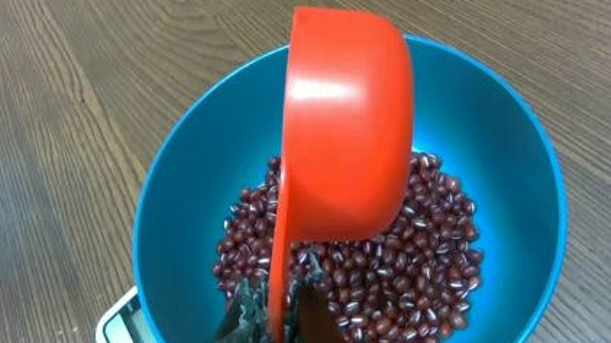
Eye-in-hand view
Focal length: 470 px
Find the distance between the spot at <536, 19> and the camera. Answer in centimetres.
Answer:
33.4 cm
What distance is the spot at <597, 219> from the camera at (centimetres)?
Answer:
25.6 cm
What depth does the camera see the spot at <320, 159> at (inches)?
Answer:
3.9 in
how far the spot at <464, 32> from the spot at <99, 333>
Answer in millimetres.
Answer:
316 mm
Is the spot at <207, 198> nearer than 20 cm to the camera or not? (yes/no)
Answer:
no
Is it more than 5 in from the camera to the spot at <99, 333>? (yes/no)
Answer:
yes
